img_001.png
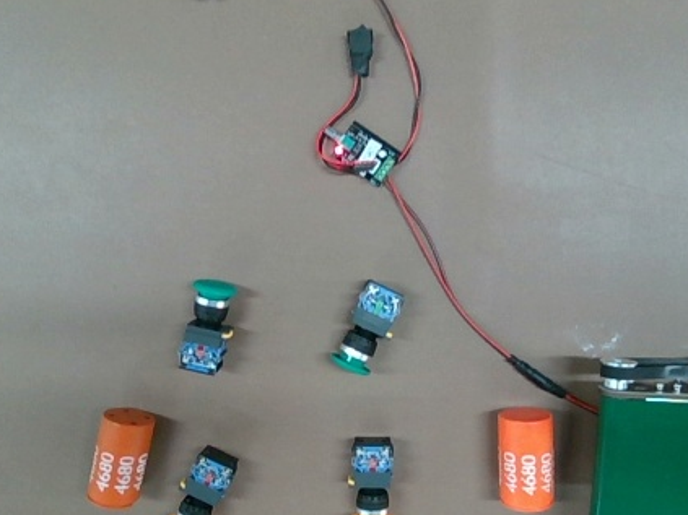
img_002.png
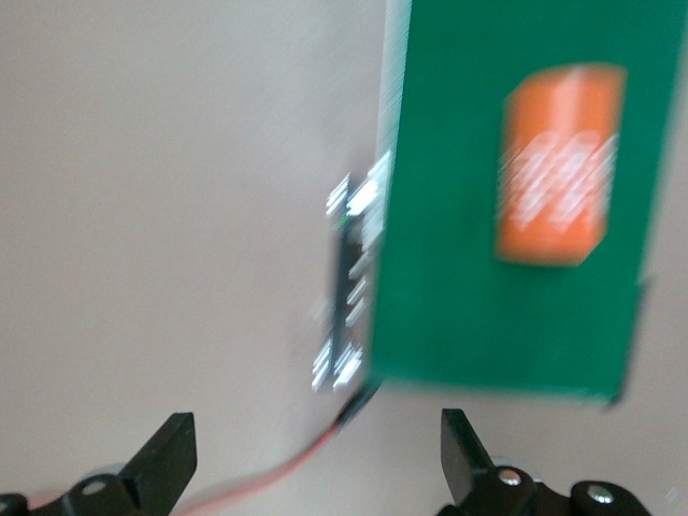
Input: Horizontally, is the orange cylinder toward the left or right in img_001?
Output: Left
